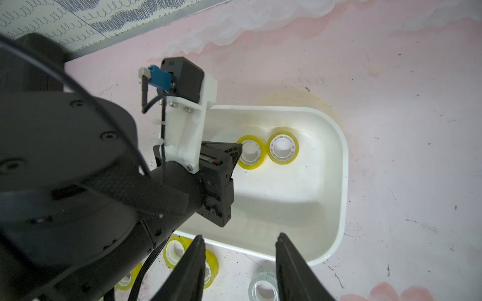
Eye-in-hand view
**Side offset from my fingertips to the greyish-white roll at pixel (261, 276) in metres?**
That's 0.032 meters right.

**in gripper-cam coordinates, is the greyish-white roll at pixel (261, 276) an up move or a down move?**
Down, toward the greyish-white roll at pixel (261, 276).

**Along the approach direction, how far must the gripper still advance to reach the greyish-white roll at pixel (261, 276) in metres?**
That'd be 0.078 meters.

